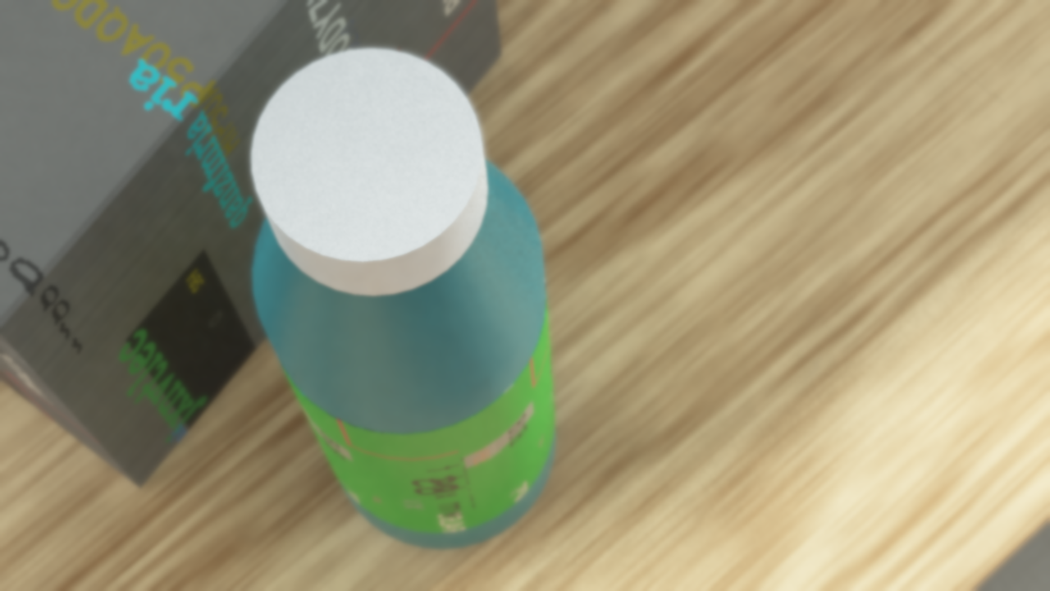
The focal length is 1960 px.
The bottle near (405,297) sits 0.27 meters from the camera.
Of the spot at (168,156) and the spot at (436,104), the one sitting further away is the spot at (168,156).
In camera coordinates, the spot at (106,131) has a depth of 0.30 meters.
